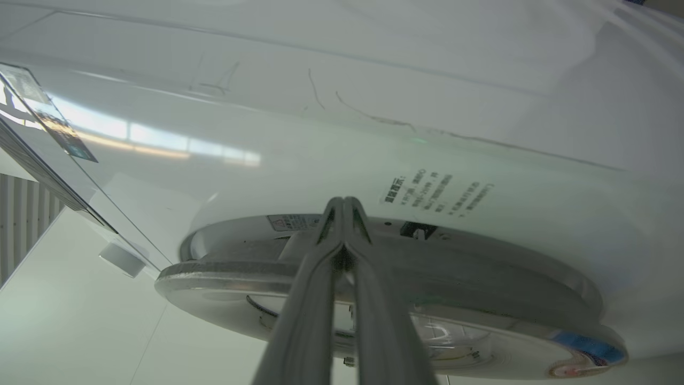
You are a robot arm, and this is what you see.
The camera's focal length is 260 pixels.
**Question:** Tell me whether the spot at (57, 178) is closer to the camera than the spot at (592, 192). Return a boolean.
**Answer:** False

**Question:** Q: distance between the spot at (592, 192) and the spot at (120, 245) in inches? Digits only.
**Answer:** 17.5

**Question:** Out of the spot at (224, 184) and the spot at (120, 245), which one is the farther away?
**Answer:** spot at (120, 245)

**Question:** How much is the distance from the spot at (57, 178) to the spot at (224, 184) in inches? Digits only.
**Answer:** 5.9

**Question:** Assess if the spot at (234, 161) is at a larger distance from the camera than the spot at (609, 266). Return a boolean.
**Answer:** False

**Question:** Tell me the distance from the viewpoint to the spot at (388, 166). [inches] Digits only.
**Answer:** 5.1

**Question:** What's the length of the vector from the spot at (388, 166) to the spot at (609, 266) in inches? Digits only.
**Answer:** 6.9

